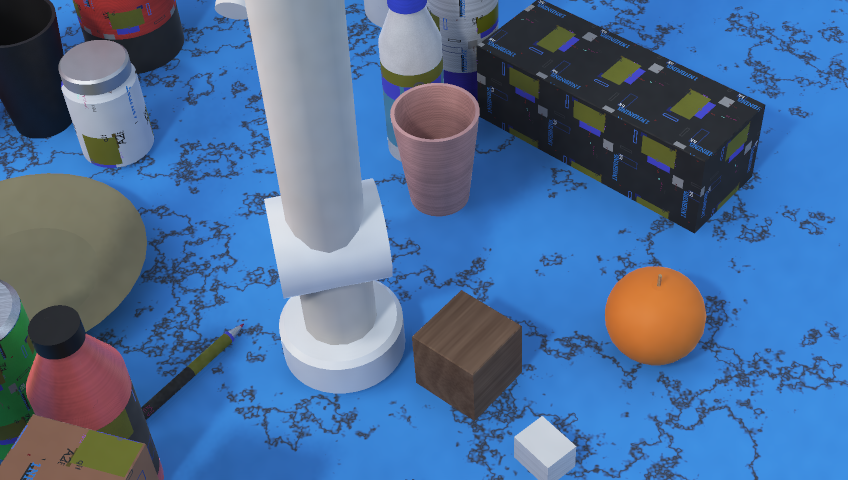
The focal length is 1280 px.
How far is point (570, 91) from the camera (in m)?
0.990
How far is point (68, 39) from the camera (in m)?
1.195
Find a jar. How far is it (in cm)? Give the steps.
Pixel: (106, 103)
Opposite edges: (86, 42), (127, 165)
Size in pixels = sqrt((127 - 86)^2 + (165 - 42)^2) = 130 px
True size: about 10.4 cm
Depth = focal length * true size / size in pixels = 1280 * 10.4 / 130 = 102.4 cm
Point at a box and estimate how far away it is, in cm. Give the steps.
Pixel: (619, 112)
Opposite edges: (487, 38), (748, 179)
Size in pixels = sqrt((748 - 487)^2 + (179 - 38)^2) = 297 px
True size: about 23.7 cm
Depth = focal length * true size / size in pixels = 1280 * 23.7 / 297 = 102.1 cm
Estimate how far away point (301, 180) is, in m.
0.750
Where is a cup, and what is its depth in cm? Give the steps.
Pixel: (436, 159)
Opposite edges: (427, 84), (459, 209)
Size in pixels = sqrt((459 - 427)^2 + (209 - 84)^2) = 129 px
True size: about 10.1 cm
Depth = focal length * true size / size in pixels = 1280 * 10.1 / 129 = 100.2 cm
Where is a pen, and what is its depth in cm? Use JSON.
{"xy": [189, 372], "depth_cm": 90.8}
